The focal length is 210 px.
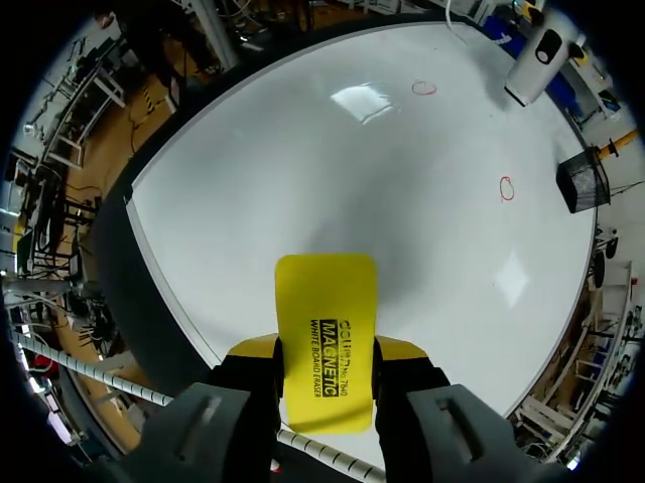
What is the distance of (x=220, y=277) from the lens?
17.0 cm

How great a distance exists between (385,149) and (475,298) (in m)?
0.166

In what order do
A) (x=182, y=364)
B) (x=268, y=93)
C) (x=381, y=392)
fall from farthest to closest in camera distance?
(x=268, y=93)
(x=182, y=364)
(x=381, y=392)

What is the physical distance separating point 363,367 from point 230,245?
14.6 centimetres

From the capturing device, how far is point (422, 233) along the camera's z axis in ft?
0.561

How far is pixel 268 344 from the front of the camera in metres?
0.084

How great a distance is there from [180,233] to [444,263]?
252 millimetres

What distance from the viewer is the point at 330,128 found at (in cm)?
18.3

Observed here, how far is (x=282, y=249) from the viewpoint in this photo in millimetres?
172

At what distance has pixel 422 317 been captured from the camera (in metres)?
0.164

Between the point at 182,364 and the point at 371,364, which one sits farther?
the point at 182,364

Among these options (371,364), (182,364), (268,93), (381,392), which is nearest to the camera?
(381,392)

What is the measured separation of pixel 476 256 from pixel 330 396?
0.578ft

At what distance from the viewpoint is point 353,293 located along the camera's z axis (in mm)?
91

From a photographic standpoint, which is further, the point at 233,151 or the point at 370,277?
the point at 233,151

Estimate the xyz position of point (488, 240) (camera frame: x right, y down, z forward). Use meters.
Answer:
(0.161, -0.005, 0.169)

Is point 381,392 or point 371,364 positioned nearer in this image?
point 381,392

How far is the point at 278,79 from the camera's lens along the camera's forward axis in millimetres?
193

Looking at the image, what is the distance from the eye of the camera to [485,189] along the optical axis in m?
0.175

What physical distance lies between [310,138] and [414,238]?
0.132 meters

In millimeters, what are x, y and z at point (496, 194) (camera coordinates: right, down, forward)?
(185, -57, 174)

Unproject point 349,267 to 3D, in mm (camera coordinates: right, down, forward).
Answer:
(9, 9, 93)

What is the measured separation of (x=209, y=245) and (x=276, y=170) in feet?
0.302
